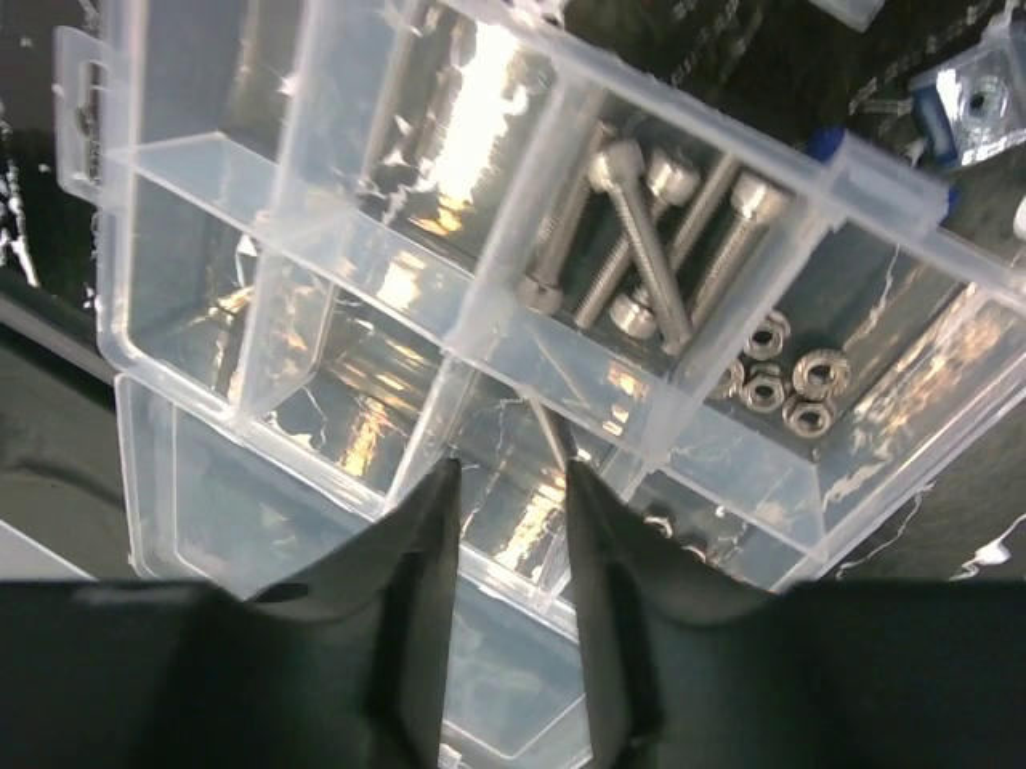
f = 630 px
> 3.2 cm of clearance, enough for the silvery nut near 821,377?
yes
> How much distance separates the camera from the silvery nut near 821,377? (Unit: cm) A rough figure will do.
16 cm
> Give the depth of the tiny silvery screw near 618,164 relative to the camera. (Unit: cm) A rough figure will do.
14 cm
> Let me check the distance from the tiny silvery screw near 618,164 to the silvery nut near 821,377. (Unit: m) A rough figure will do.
0.07 m
